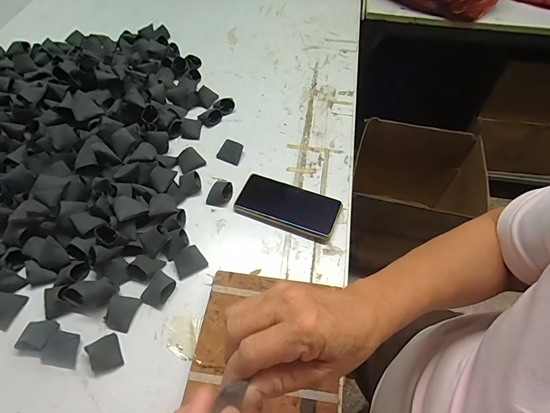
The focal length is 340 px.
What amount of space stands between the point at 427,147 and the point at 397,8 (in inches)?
19.12

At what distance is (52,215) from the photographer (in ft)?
1.64

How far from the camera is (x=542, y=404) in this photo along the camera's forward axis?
0.698ft

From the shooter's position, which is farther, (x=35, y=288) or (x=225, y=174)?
(x=225, y=174)

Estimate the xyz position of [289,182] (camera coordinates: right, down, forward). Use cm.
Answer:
(2.5, -4.0, 57.4)

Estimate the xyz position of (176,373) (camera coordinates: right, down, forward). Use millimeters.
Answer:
(-119, 204, 419)

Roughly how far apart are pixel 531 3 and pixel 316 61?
55.5 centimetres

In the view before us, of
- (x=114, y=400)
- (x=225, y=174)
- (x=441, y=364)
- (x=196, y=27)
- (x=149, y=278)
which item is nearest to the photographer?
(x=441, y=364)

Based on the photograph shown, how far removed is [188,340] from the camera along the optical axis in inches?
17.38

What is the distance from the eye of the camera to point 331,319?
8.41 inches

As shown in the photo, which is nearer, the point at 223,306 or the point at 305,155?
the point at 223,306

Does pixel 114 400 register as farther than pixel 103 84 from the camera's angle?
No

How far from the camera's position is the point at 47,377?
1.380ft

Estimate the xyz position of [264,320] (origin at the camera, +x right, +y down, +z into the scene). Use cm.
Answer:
(-0.7, 7.3, 21.8)

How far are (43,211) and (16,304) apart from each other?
0.13 metres

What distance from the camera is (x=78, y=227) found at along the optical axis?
0.49 meters

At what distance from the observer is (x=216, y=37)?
2.679 ft

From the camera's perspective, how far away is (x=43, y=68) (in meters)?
0.72

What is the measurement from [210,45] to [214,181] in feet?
1.29

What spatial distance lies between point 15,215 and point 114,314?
20.2cm

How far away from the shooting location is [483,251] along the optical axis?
12.01 inches

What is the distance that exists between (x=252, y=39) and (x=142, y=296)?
627 mm

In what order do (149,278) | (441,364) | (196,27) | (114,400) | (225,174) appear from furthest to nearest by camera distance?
(196,27), (225,174), (149,278), (114,400), (441,364)
